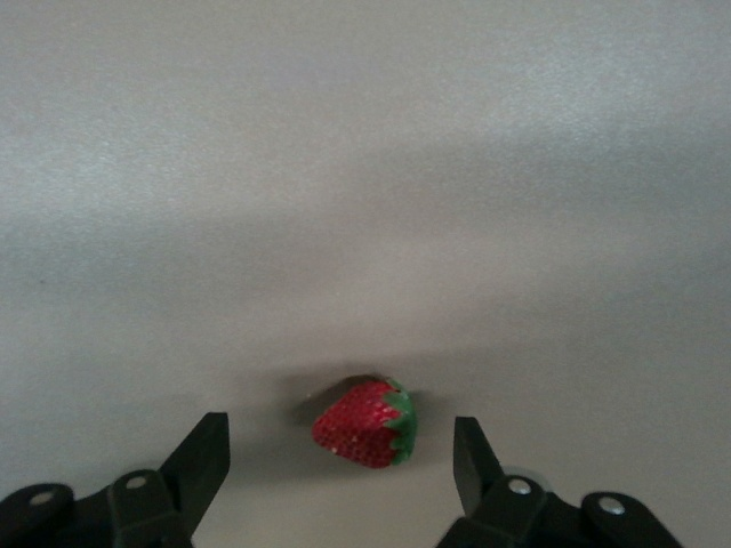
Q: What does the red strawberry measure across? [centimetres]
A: 3.1 centimeters
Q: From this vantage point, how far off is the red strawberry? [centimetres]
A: 14.8 centimeters
